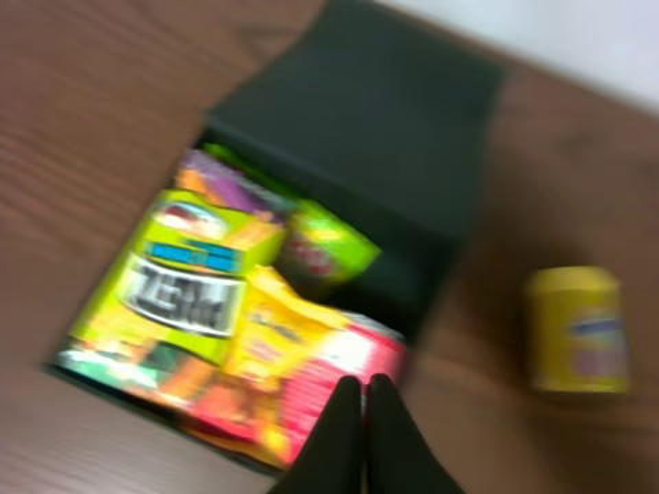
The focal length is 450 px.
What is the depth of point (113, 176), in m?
0.364
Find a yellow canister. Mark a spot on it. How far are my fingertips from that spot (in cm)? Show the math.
Where the fingertips would meet: at (357, 408), depth ~ 9.5 cm
Yellow canister: at (577, 338), depth ~ 32.4 cm
Forward = object depth - fingertip depth = 32.4 - 9.5 = 22.9 cm
Right of the fingertips ~ 16.0 cm
Down from the fingertips ~ 3.3 cm
Total distance = sqrt(forward**2 + right**2 + down**2) = sqrt(22.9**2 + 16.0**2 + 3.3**2) = 28.1 cm
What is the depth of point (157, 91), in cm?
39.4
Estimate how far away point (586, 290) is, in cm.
33.4
